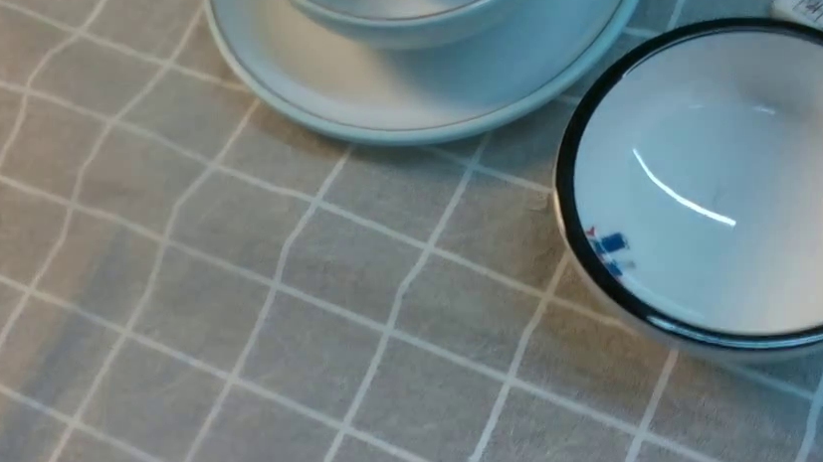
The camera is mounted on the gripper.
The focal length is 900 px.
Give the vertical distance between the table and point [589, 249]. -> 5.0 centimetres.
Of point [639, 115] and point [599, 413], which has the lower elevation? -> Point [599, 413].
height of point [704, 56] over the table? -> 4.7 centimetres.
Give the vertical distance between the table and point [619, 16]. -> 1.7 centimetres.
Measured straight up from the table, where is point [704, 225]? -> 2.5 centimetres.
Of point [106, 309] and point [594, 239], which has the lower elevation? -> Point [106, 309].
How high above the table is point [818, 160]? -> 3.0 centimetres.
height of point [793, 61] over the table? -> 4.6 centimetres.
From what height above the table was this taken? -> 30.9 centimetres.
